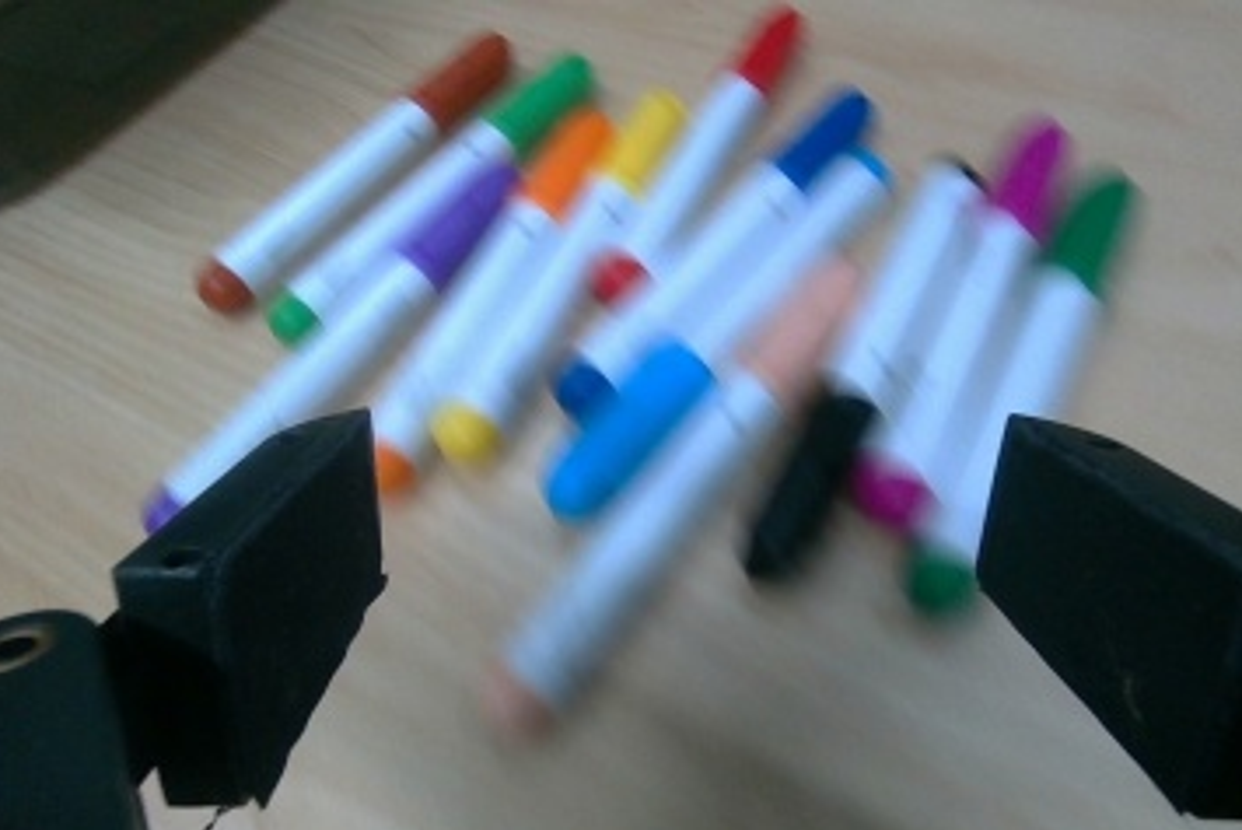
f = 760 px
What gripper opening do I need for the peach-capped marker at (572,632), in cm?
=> ~1.6 cm
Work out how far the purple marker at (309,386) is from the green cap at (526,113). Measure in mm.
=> ~111 mm
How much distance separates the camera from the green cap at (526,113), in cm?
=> ~23.5 cm
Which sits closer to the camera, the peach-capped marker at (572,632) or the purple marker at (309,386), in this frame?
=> The peach-capped marker
